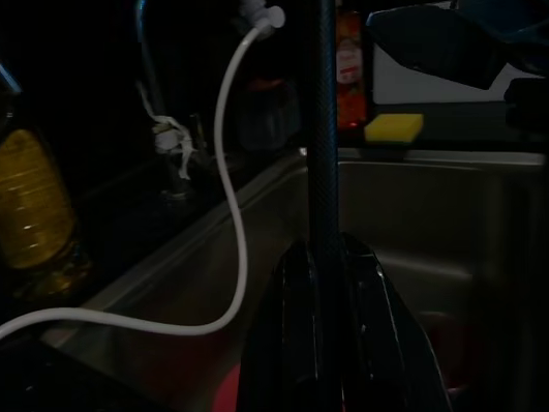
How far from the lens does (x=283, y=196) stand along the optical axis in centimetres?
66.7

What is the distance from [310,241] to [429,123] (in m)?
0.69

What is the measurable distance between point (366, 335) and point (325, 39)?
0.192ft

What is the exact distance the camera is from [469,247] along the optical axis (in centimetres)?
63.3

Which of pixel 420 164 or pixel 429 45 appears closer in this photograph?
pixel 429 45

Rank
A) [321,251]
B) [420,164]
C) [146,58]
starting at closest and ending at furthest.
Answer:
[321,251]
[146,58]
[420,164]

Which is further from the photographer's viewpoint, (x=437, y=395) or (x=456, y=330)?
(x=456, y=330)

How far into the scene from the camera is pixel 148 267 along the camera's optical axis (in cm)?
48.5

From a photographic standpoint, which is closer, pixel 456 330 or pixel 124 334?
pixel 124 334

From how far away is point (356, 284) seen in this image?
0.266ft

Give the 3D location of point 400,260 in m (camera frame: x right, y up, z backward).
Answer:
(0.208, -0.089, -0.692)

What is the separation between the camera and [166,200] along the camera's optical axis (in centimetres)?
57.9

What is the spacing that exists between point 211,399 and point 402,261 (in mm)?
366

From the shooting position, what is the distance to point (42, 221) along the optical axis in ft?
1.39

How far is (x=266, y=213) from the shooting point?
63.5cm

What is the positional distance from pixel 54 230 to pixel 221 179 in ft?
0.80

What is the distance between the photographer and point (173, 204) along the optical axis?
0.57 metres

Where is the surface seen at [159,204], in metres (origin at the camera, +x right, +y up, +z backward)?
(-0.158, 0.003, -0.575)

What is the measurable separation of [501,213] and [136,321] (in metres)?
0.49

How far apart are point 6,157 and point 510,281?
629 millimetres

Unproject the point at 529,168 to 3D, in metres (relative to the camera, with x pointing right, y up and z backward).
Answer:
(0.348, 0.052, -0.564)

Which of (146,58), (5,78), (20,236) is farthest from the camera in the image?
(146,58)

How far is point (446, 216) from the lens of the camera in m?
0.64
